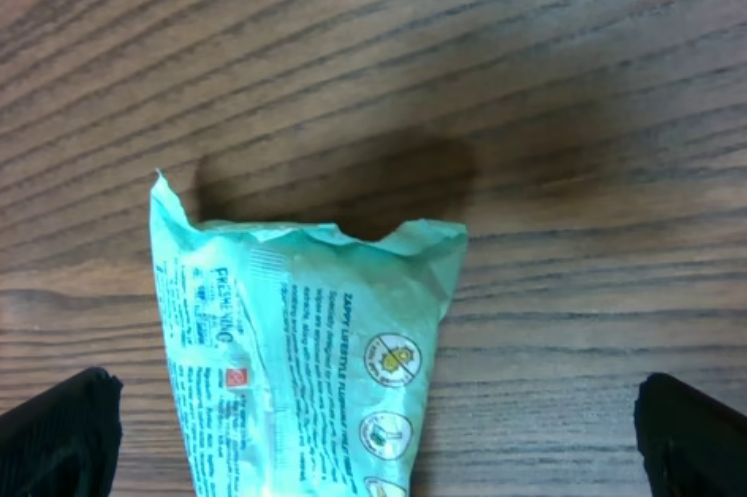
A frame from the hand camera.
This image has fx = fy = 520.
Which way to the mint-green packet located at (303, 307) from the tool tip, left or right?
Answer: left
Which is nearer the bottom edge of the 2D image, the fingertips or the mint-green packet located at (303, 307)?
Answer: the fingertips
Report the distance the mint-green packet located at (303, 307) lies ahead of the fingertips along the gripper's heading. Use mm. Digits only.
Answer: 25
